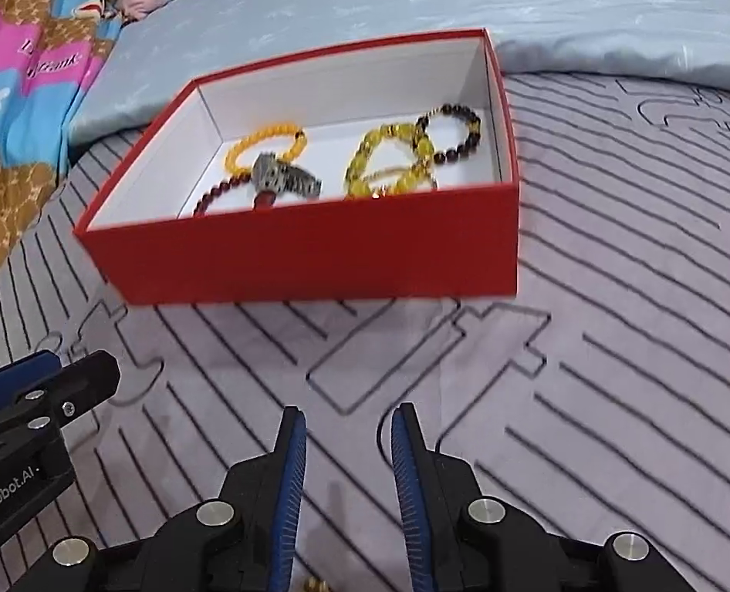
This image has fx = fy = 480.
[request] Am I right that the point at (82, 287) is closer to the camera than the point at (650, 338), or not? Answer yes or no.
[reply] no
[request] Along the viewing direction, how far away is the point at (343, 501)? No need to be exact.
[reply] 18 cm
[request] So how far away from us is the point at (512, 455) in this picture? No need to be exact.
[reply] 17 cm
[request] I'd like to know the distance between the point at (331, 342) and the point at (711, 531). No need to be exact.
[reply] 19 cm
